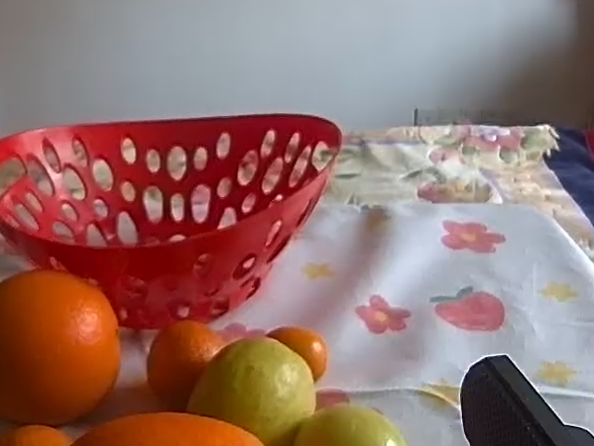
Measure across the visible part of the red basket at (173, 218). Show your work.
Actual size ≈ 17.1 cm
Edge pixels: (1, 231), (307, 216)
Apparent size = √((307 − 1)² + (231 − 216)²) = 306 px
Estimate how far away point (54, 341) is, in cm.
27.4
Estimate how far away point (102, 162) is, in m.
0.50
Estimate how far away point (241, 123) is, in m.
0.50
